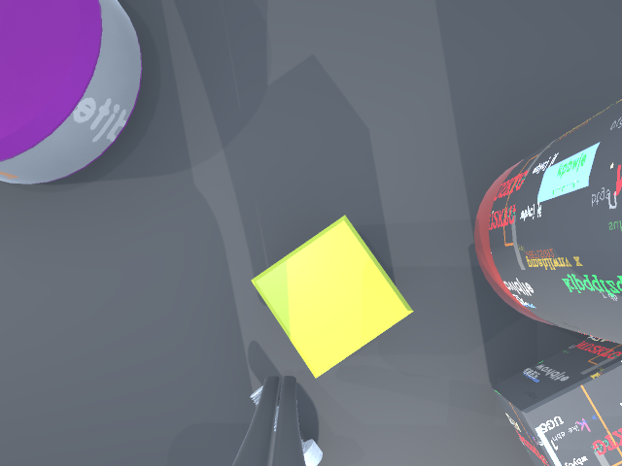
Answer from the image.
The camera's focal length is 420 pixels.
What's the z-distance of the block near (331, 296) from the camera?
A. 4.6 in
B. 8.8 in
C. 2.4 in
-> A. 4.6 in
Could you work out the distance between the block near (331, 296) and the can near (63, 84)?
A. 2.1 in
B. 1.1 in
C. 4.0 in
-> C. 4.0 in
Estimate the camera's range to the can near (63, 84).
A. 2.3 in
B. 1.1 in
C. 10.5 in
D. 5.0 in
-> D. 5.0 in
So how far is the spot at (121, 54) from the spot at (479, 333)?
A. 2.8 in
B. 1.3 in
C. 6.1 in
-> C. 6.1 in
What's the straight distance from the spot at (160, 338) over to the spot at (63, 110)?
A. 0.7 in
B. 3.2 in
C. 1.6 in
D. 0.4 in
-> B. 3.2 in
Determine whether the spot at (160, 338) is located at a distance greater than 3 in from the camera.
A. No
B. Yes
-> B. Yes
